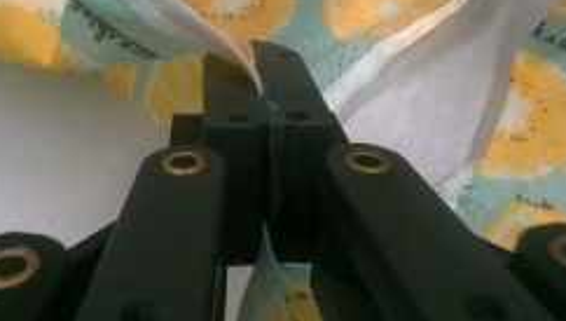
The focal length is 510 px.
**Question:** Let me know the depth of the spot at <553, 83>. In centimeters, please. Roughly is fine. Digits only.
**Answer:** 17

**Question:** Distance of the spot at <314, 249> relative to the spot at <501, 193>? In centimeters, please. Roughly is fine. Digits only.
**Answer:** 9

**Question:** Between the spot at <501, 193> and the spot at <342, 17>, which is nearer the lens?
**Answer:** spot at <501, 193>

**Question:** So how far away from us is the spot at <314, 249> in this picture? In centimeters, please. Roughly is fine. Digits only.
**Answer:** 9

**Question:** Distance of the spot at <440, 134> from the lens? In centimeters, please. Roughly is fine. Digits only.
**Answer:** 17

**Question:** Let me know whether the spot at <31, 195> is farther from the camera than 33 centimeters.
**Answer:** No.

